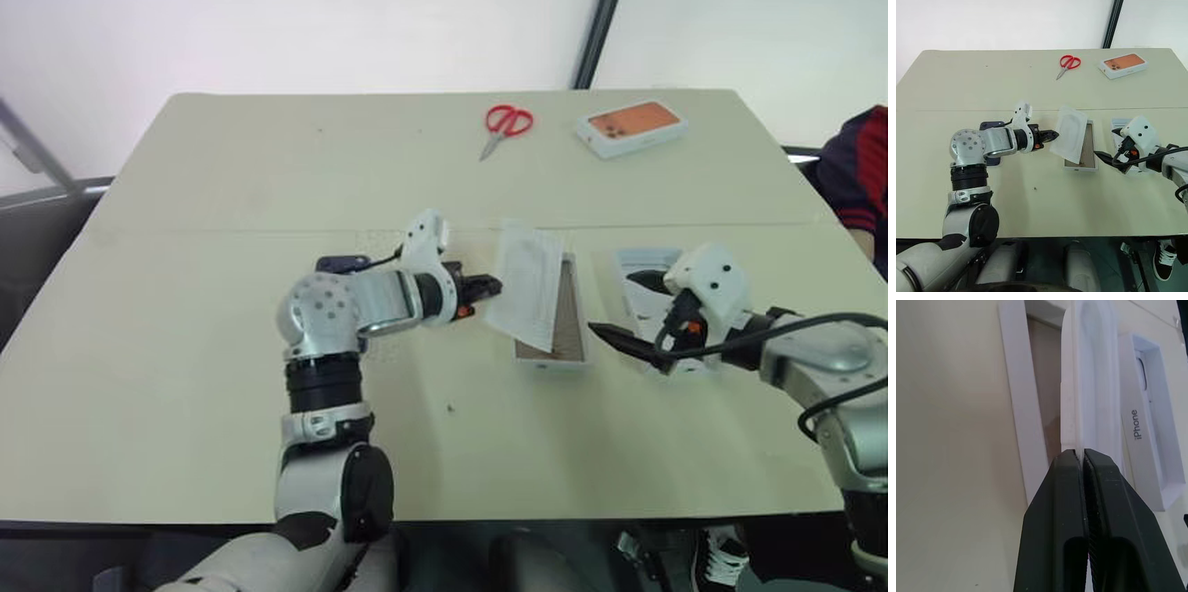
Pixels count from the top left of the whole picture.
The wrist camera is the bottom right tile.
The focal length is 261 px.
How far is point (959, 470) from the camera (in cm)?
13.3
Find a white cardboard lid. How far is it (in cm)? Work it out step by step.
Pixel: (1134, 426)
Endpoints: (1133, 334), (1162, 511)
Apparent size = sqrt((1162 - 1133)^2 + (511 - 334)^2) = 179 px
Actual size: about 19.3 cm
Depth = focal length * actual size / apparent size = 261 * 19.3 / 179 = 28.1 cm
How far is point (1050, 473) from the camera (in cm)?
7.8
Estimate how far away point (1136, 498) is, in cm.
6.9
